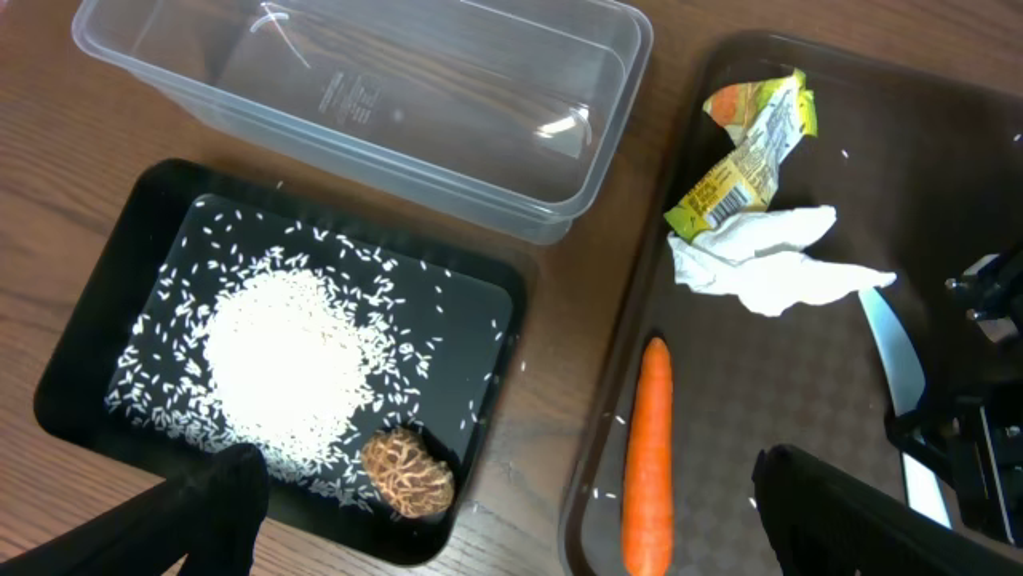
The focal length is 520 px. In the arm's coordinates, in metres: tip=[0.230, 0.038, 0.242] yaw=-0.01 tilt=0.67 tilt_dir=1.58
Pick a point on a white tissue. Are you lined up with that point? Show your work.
White tissue: pixel (744, 261)
Going straight down, the gripper lands at: (518, 420)
Offset right in the picture ≈ 0.141 m
Offset up in the picture ≈ 0.098 m
Picture right, in the arm's axes = (cos(yaw), sin(yaw)) = (cos(-0.01), sin(-0.01)) = (1.000, -0.010)
Picture up, in the arm's axes = (-sin(yaw), cos(yaw)) = (0.010, 1.000)
Move = offset right × picture right + offset up × picture up = 0.141 × (1.000, -0.010) + 0.098 × (0.010, 1.000) = (0.142, 0.097) m
Goal = tip + move = (0.230, 0.038) + (0.142, 0.097) = (0.372, 0.135) m
Distance to move = √(0.142² + 0.097²) = 0.172 m
Lined up (within 0.02 m)? 0.172 ≥ 0.02, so no
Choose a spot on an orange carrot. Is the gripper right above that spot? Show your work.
Orange carrot: pixel (648, 519)
Going straight down, the gripper lands at: (518, 420)
Offset right in the picture ≈ 0.076 m
Offset up in the picture ≈ -0.054 m
Picture right, in the arm's axes = (cos(yaw), sin(yaw)) = (cos(-0.01), sin(-0.01)) = (1.000, -0.010)
Picture up, in the arm's axes = (-sin(yaw), cos(yaw)) = (0.010, 1.000)
Move = offset right × picture right + offset up × picture up = 0.076 × (1.000, -0.010) + (-0.054) × (0.010, 1.000) = (0.075, -0.055) m
Goal = tip + move = (0.230, 0.038) + (0.075, -0.055) = (0.305, -0.017) m
Distance to move = √(0.075² + (-0.055)²) = 0.093 m
Lined up (within 0.02 m)? 0.093 ≥ 0.02, so no
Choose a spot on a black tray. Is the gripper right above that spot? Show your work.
Black tray: pixel (406, 543)
Going straight down, the gripper lands at: (518, 420)
Offset right in the picture ≈ -0.069 m
Offset up in the picture ≈ -0.075 m
Picture right, in the arm's axes = (cos(yaw), sin(yaw)) = (cos(-0.01), sin(-0.01)) = (1.000, -0.010)
Picture up, in the arm's axes = (-sin(yaw), cos(yaw)) = (0.010, 1.000)
Move = offset right × picture right + offset up × picture up = -0.069 × (1.000, -0.010) + (-0.075) × (0.010, 1.000) = (-0.070, -0.074) m
Goal = tip + move = (0.230, 0.038) + (-0.070, -0.074) = (0.160, -0.036) m
Distance to move = √((-0.070)² + (-0.074)²) = 0.102 m
Lined up (within 0.02 m)? 0.102 ≥ 0.02, so no
